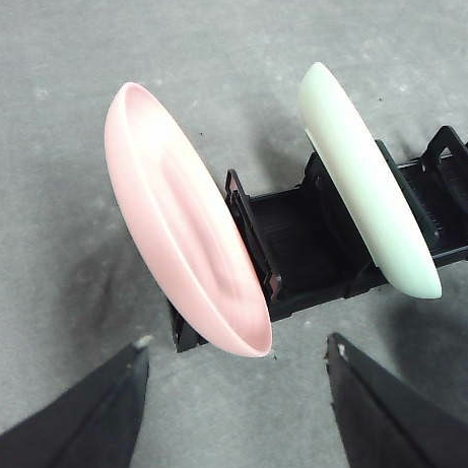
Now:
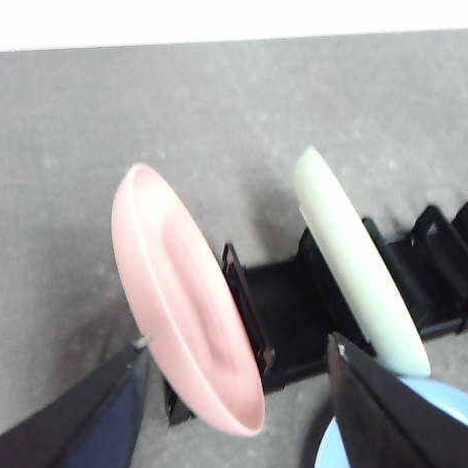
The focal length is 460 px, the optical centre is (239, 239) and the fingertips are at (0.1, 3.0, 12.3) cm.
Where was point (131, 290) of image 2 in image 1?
[132, 219]
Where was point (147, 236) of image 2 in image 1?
[144, 163]
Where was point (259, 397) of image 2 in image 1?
[266, 322]
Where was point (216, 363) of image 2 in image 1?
[222, 291]
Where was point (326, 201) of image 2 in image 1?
[334, 117]
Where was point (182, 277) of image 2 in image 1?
[184, 206]
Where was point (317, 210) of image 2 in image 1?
[325, 131]
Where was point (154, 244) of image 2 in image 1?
[153, 171]
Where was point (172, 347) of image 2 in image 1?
[177, 275]
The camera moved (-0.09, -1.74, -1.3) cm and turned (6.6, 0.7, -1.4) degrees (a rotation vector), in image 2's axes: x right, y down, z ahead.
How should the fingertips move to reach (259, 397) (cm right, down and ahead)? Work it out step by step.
Match in image 1: (266, 322)
Lens distortion: small
Without the rotation = (266, 322) rotated by (-6.6, -0.7, 1.4) degrees = (258, 379)
Disparity in y = 379 − 397 = -18 px
Pixels from centre = 379 − 239 = 140 px
Depth = (focal length × move down − pixels from centre × move ahead) ÷ disparity = (460 × (-1.74) − 140 × (-1.3)) ÷ (-18) = (-800.4 − (-182)) ÷ (-18) = -618.4 ÷ (-18) = 34.4 cm
Right of the camera = (x − centre x) × depth ÷ focal length = (259 − 239) × 34.4 ÷ 460 = 1.5 cm
Down from the camera = (y − centre y) × depth ÷ focal length = (397 − 239) × 34.4 ÷ 460 = 11.8 cm
Offset = (right, down, depth) − fingertips = (1.5, 11.8, 34.4) − (0.1, 3.0, 12.3) = (1.4, 8.8, 22.1) cm
If I closed now, would that point be between the fingertips? no
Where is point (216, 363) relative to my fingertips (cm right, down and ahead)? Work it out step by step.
Match in image 1: (222, 291)
Lens distortion: small
Without the rotation = (222, 291) rotated by (-6.6, -0.7, 1.4) degrees = (214, 345)
Disparity in y = 345 − 363 = -18 px
Pixels from centre = 345 − 239 = 106 px
Depth = (focal length × move down − pixels from centre × move ahead) ÷ disparity = (460 × (-1.74) − 106 × (-1.3)) ÷ (-18) = (-800.4 − (-137.8)) ÷ (-18) = -662.6 ÷ (-18) = 36.8 cm
Right of the camera = (x − centre x) × depth ÷ focal length = (216 − 239) × 36.8 ÷ 460 = -1.8 cm
Down from the camera = (y − centre y) × depth ÷ focal length = (363 − 239) × 36.8 ÷ 460 = 9.9 cm
Offset = (right, down, depth) − fingertips = (-1.8, 9.9, 36.8) − (0.1, 3.0, 12.3) = (-1.9, 6.9, 24.5) cm
If I closed now, would that point be between the fingertips? no
